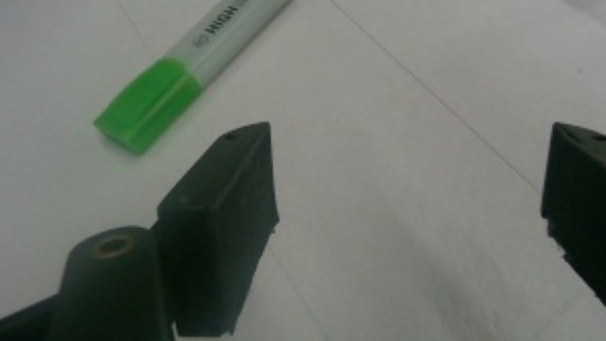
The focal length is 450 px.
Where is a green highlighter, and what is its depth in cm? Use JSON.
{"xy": [164, 89], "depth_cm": 18.9}
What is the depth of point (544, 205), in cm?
10.2
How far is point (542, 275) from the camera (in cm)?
15.2
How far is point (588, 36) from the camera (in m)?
0.213
